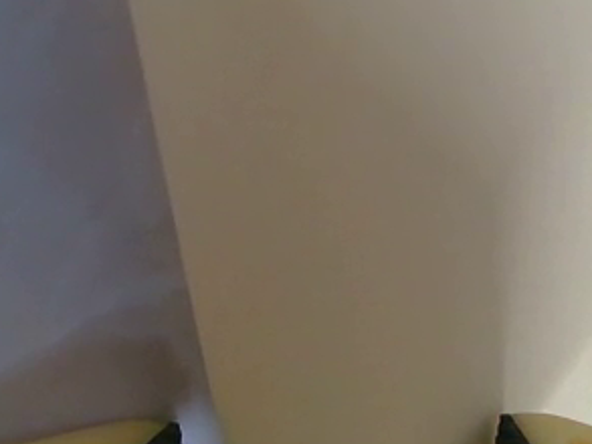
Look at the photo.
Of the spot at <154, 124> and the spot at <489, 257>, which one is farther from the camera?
spot at <489, 257>
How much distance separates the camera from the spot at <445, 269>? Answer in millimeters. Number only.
101
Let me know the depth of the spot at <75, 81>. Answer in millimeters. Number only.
76
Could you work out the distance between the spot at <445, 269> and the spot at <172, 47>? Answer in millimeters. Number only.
45
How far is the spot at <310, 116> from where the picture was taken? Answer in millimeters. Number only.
87
